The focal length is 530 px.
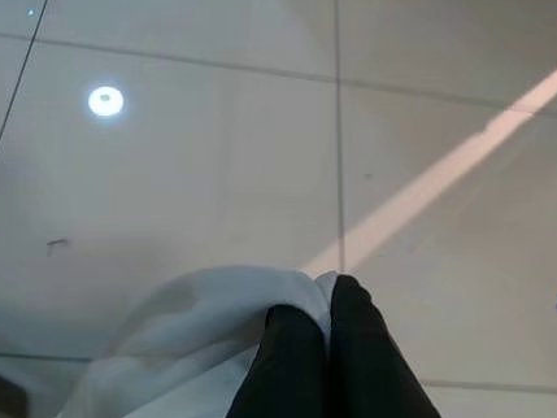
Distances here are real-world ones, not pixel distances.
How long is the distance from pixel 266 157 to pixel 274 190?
6.0 centimetres

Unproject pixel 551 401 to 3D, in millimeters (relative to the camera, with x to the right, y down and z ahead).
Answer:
(423, 299, 799)

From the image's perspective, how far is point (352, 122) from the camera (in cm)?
95.2

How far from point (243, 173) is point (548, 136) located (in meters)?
0.602

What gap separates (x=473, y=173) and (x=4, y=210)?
2.555 feet

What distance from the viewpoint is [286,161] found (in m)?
0.895

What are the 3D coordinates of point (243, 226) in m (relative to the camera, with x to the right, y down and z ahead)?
(-0.056, 0.028, 0.834)

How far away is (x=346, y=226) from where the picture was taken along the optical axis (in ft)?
2.834

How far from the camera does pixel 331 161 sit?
91.1cm

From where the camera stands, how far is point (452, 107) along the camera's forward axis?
1007 mm

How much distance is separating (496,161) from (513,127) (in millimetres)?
94

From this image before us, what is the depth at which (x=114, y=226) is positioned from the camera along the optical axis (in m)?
0.801

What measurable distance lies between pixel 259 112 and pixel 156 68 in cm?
19.3

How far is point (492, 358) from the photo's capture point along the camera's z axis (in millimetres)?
810

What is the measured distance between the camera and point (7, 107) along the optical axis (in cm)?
84.9

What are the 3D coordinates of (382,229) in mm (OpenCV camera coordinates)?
(171, 34, 874)

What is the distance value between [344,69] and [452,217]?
339mm

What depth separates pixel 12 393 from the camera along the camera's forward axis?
1.935 feet
